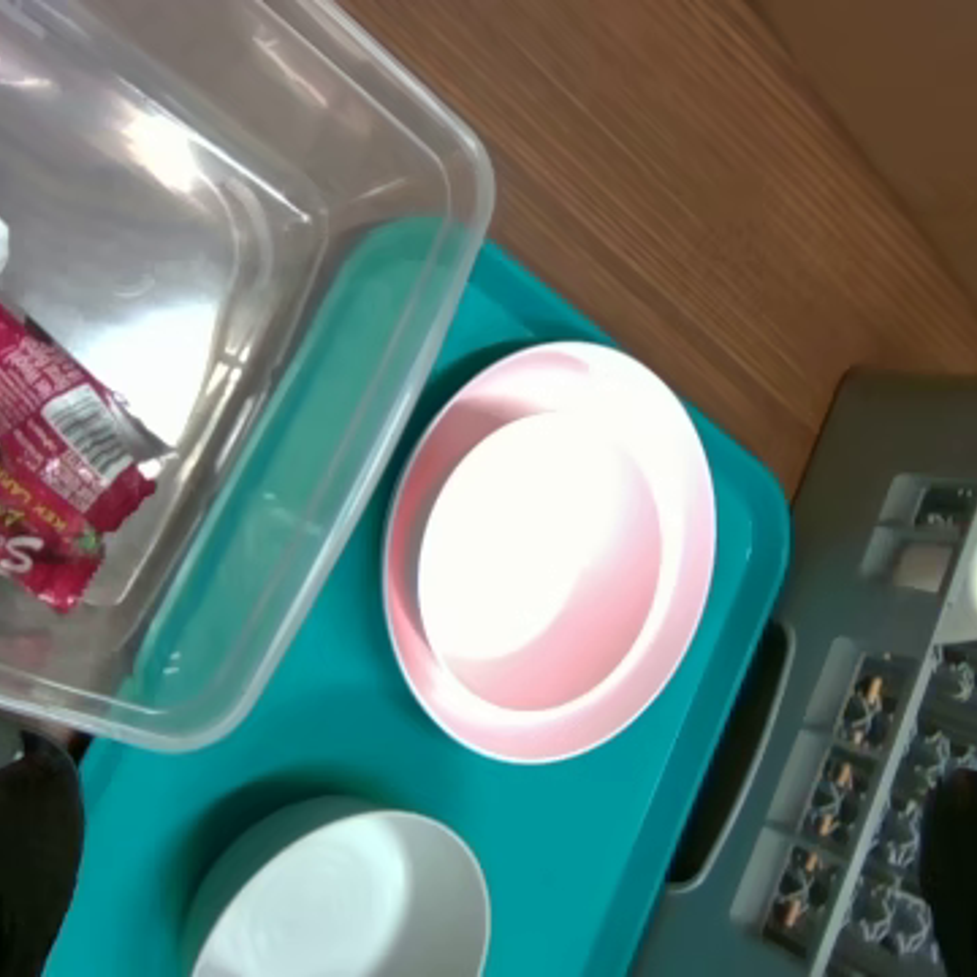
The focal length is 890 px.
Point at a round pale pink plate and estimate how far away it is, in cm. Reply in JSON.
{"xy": [576, 378], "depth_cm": 39.0}
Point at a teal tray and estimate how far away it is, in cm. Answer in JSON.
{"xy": [571, 826], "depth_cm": 43.7}
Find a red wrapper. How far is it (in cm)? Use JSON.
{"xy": [17, 424], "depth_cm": 25.8}
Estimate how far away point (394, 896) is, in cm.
37.7
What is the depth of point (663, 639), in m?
0.438
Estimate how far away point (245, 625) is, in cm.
23.9
